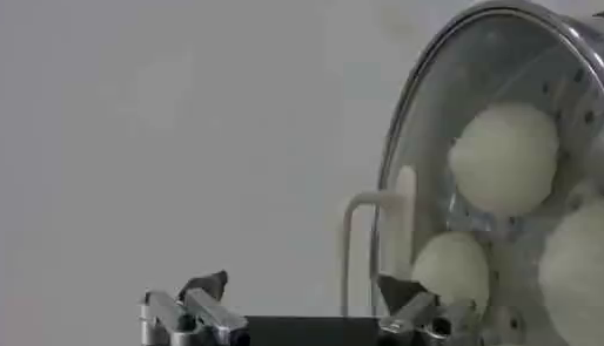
the spot at pixel (95, 290) depth value = 535 millimetres.
camera-to-spot at pixel (311, 69) distance = 572 millimetres.
dist the spot at pixel (68, 337) to the spot at pixel (375, 49) = 610 millimetres.
farthest of the spot at pixel (375, 49) and the spot at pixel (598, 103) = The spot at pixel (375, 49).
the spot at pixel (562, 191) z distance from camera = 242 millimetres.
